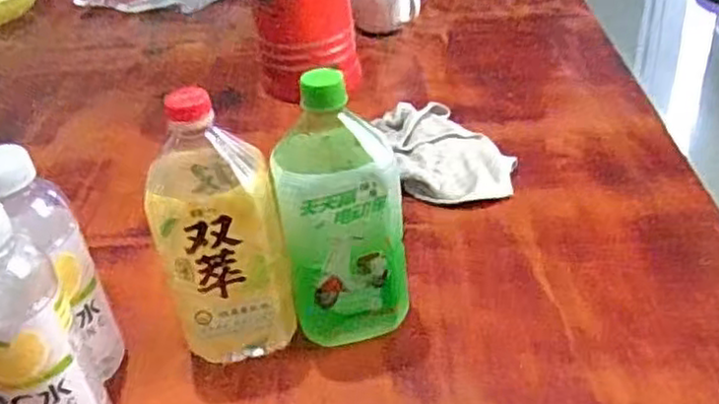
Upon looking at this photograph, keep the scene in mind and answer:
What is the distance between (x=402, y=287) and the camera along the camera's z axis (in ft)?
1.844

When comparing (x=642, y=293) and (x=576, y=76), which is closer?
(x=642, y=293)

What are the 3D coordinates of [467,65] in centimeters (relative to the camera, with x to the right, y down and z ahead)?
(14.8, -18.8, 98.4)

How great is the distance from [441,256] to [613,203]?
0.180 metres

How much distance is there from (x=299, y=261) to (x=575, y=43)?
25.37 inches

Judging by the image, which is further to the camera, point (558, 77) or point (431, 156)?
point (558, 77)

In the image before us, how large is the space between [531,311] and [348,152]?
0.654 feet

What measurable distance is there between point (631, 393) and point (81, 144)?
27.78 inches

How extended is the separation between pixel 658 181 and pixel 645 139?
0.083m

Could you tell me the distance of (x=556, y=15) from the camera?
3.539ft

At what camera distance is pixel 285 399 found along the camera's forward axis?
0.537 meters

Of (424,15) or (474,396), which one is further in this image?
(424,15)

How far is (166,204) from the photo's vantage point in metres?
0.481

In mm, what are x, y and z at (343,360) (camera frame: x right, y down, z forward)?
(-13, 124, 560)

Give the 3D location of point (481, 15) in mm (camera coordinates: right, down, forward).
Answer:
(189, -291, 1114)

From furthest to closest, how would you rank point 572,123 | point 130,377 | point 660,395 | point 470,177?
point 572,123 > point 470,177 > point 130,377 > point 660,395

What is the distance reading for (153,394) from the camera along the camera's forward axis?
0.550 m

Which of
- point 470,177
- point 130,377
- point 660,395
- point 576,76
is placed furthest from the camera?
point 576,76

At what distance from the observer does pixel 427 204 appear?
27.97 inches

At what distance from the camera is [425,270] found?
636 millimetres

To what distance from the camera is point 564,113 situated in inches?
33.17

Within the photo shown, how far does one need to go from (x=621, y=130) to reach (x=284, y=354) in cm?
46.0

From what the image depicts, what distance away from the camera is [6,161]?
47.5 cm
